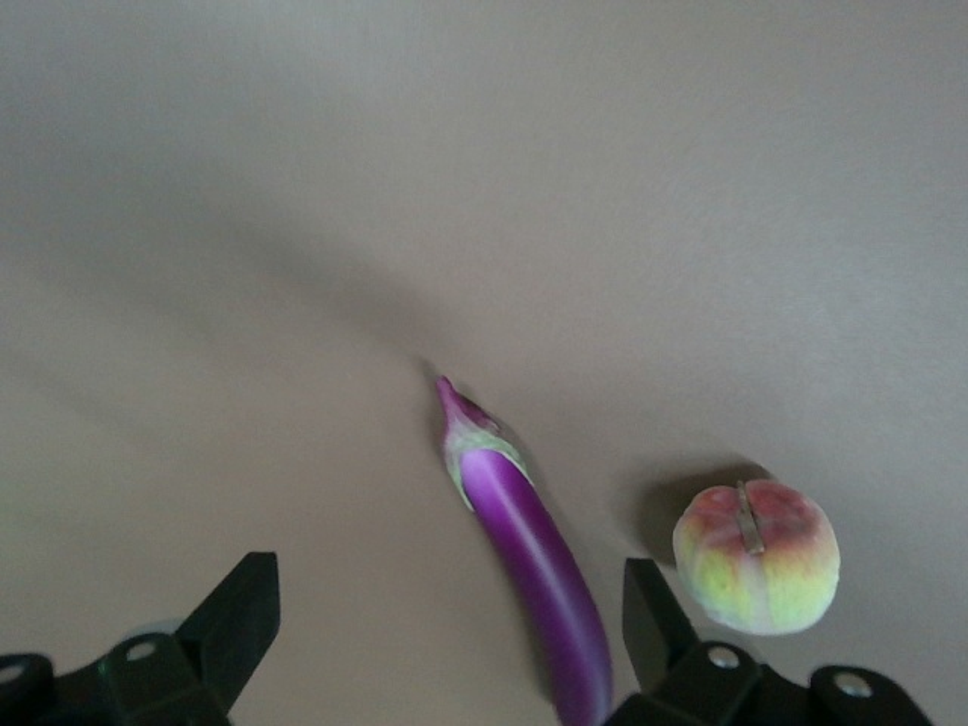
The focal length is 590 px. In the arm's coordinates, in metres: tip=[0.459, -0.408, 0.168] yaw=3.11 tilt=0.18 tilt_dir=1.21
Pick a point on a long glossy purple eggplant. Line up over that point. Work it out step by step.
Long glossy purple eggplant: at (486, 468)
Where the gripper would land: (485, 415)
Gap right in the picture ≈ 0.001 m
Gap up in the picture ≈ -0.022 m
Picture right, in the arm's axes = (cos(yaw), sin(yaw)) = (cos(3.11), sin(3.11)) = (-1.000, 0.032)
Picture up, in the arm's axes = (-sin(yaw), cos(yaw)) = (-0.032, -1.000)
Move = gap right × picture right + gap up × picture up = 0.001 × (-1.000, 0.032) + (-0.022) × (-0.032, -1.000) = (0.000, 0.022) m
Target = tip + move = (0.459, -0.408) + (0.000, 0.022) = (0.459, -0.386) m
Length of the move = √(0.000² + 0.022²) = 0.022 m
Lined up to begin with (within 0.02 m)? 0.022 ≥ 0.02, so no
